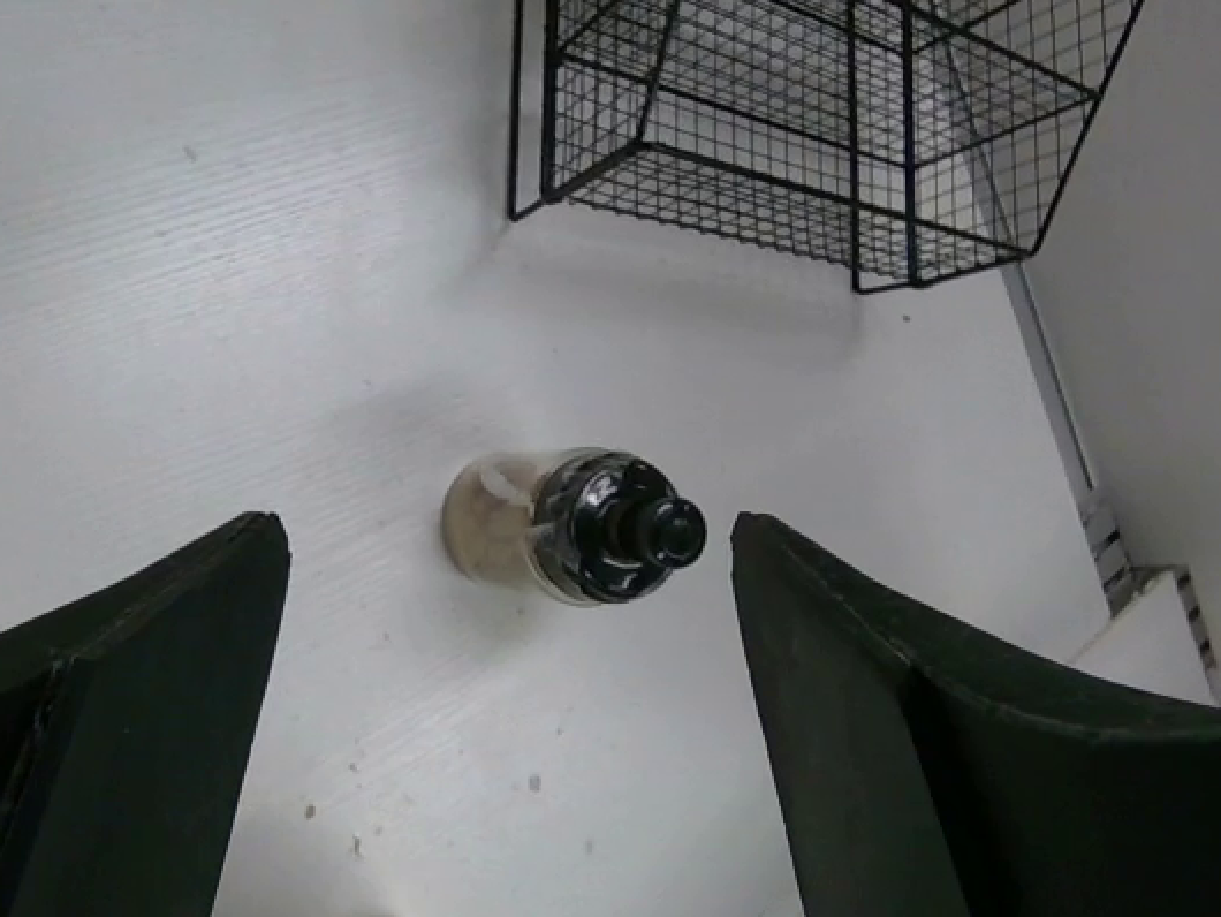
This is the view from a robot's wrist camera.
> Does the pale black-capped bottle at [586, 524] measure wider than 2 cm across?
yes
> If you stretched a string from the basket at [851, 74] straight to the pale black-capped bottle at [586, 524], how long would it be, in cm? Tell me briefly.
About 40.2 cm.
